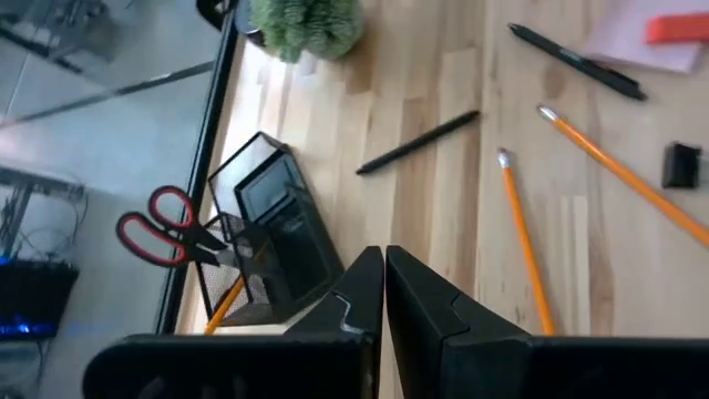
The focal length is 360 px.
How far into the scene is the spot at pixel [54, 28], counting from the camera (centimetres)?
265.4 cm.
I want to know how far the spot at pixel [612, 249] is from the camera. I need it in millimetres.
277 mm.
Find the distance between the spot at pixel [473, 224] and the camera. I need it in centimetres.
33.5 cm.
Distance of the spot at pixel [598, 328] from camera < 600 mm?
Yes.
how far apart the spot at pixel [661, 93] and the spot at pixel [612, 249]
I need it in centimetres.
13.3 cm.
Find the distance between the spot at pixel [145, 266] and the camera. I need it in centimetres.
196.9 cm.
